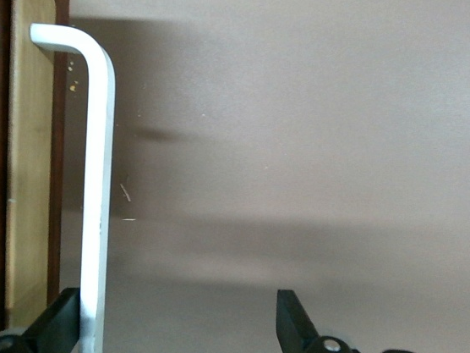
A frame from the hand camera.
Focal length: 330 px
The gap from the gripper tips to the white handle is around 5.2 in.
